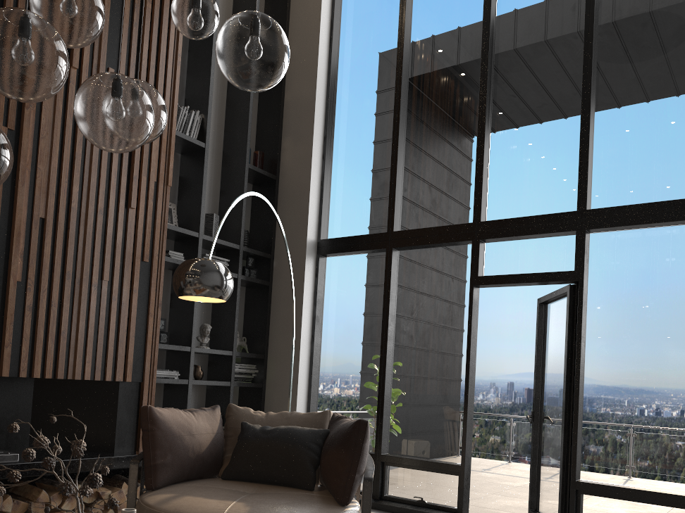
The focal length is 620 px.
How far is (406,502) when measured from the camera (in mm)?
5177

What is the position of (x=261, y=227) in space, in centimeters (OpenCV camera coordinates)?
(-84, -29, 653)

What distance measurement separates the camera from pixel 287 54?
209cm

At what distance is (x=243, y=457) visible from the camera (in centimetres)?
386

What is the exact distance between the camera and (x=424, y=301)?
5569 mm

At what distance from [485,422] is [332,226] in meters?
5.05

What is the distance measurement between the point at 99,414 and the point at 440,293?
300 centimetres

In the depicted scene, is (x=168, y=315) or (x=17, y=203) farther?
(x=168, y=315)

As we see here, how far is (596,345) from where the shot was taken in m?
4.62

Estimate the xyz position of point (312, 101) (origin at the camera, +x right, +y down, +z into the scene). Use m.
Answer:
(-0.30, -1.52, 6.49)

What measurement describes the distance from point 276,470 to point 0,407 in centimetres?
214

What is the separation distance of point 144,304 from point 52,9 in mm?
3016

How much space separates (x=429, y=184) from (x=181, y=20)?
3776 mm

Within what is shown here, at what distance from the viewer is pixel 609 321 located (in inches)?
181

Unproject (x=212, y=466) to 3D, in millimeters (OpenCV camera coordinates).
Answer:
(-867, 1387, 3947)

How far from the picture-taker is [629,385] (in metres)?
4.42

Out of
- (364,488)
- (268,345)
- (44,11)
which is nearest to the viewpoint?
(44,11)

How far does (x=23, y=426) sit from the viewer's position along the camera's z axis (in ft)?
14.6

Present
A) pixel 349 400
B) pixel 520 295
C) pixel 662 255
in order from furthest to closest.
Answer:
pixel 520 295 > pixel 349 400 > pixel 662 255

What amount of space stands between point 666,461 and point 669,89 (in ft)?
8.88

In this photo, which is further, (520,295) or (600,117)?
(520,295)

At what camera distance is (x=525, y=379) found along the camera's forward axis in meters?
22.1
